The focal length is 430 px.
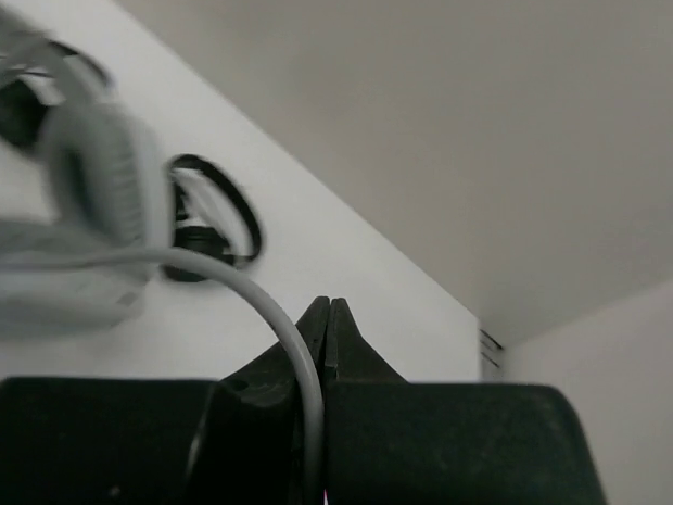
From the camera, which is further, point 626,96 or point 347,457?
point 626,96

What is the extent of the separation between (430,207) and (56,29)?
1.927ft

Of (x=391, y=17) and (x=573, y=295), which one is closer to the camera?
(x=391, y=17)

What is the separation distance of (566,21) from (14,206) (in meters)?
0.638

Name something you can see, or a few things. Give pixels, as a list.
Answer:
- thin grey cable [233,272]

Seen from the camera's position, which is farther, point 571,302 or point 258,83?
point 571,302

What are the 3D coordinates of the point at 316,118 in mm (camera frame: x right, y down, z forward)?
(-32, -215, 687)

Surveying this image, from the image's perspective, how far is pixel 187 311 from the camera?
1.508 ft

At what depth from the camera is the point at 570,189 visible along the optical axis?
638 millimetres

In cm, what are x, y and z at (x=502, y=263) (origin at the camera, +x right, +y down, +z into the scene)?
(29.7, 1.9, 75.8)

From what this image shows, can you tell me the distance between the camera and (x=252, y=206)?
584 millimetres

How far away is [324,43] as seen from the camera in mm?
609

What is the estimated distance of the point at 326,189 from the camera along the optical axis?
0.744 metres

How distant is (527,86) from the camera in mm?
566

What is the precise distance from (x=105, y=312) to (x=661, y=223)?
737 mm

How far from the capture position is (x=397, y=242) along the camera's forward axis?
795 mm

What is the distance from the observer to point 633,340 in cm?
68.3

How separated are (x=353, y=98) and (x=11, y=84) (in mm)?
419
